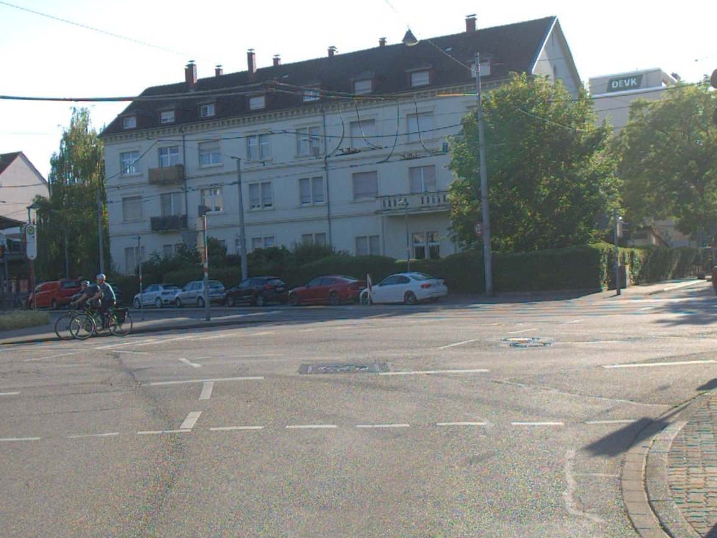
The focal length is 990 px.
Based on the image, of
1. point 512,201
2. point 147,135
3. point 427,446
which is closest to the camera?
point 427,446

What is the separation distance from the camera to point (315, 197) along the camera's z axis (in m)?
72.5

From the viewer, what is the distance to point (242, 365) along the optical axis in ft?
47.5

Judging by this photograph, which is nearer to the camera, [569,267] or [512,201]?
[569,267]

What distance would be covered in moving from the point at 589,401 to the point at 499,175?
39703 mm

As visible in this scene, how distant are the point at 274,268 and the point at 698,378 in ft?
151

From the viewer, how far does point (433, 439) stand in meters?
8.53

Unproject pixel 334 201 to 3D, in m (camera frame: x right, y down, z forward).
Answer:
(-1.78, -4.69, 71.60)

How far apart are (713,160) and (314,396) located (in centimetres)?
7159

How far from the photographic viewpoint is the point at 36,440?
913 cm

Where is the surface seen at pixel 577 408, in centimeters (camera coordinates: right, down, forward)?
(221, 135, 1010)

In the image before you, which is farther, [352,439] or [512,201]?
[512,201]

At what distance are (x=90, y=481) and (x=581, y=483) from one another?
354 cm

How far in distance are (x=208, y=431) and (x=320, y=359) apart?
6213 mm

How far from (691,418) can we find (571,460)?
2.13 m

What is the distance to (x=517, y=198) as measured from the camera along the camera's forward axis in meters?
47.6

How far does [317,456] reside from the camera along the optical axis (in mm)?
7870

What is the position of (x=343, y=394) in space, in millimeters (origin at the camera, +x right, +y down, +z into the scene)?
(-178, 1375, 11336)

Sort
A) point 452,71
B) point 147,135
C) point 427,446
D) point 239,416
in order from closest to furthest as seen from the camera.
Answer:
point 427,446 → point 239,416 → point 452,71 → point 147,135

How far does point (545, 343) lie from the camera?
16734mm

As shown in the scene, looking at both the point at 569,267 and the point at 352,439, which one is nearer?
the point at 352,439

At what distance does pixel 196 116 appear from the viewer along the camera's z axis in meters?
77.7

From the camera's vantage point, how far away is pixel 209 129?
76460 millimetres
